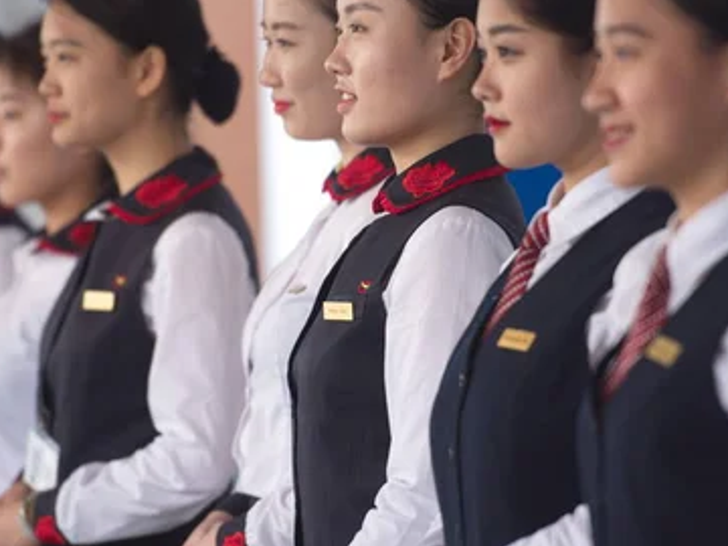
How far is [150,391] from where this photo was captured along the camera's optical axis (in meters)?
5.51

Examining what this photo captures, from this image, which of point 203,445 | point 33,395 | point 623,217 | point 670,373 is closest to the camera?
point 670,373

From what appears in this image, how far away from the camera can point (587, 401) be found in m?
3.55

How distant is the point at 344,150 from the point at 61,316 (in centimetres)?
86

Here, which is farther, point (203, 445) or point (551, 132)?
point (203, 445)

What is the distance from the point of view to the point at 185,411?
5.43 m

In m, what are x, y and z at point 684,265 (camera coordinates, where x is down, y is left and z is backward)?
(-0.01, -0.31, -3.47)

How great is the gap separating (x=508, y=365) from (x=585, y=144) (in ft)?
0.99

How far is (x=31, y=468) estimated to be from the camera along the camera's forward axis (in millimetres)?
5949

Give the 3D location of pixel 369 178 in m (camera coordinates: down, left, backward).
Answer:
(-0.13, -0.01, -4.93)

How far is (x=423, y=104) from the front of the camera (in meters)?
4.52

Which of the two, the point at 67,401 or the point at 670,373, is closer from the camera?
the point at 670,373

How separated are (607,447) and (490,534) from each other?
47 centimetres

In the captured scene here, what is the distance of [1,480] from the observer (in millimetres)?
6451

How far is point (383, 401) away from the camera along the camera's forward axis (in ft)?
14.7

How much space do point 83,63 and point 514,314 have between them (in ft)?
6.66

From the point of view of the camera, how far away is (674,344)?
3344 mm

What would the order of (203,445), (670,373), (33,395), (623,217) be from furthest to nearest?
1. (33,395)
2. (203,445)
3. (623,217)
4. (670,373)

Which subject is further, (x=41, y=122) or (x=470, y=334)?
(x=41, y=122)

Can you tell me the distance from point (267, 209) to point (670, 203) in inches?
326

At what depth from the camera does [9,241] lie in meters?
7.12

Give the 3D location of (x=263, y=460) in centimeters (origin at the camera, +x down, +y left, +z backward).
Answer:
(27, 14, -515)

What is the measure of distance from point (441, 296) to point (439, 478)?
0.29 meters
